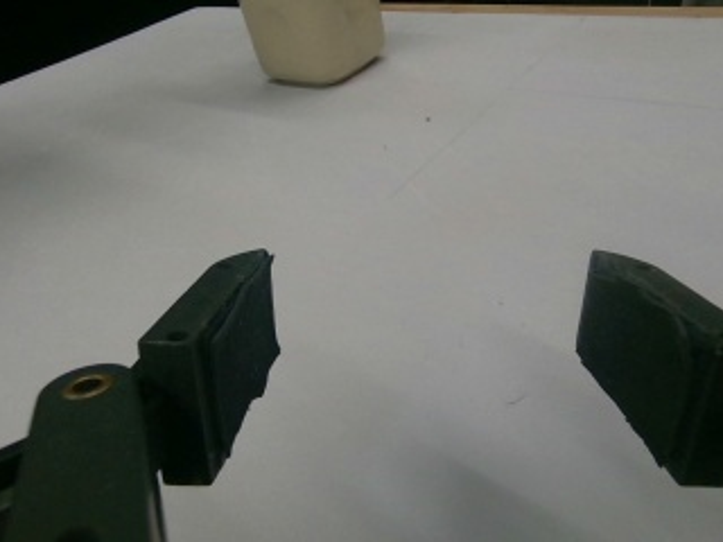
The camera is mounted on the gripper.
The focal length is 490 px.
the cup near (312, 39) camera distance (centimeters)	33
closer: pixel (401, 355) or pixel (290, 136)	pixel (401, 355)
closer one (pixel (405, 163), pixel (663, 44))	pixel (405, 163)
farther of pixel (193, 339) and pixel (376, 260)	pixel (376, 260)
pixel (25, 330) distance to camera (centimeters)	21
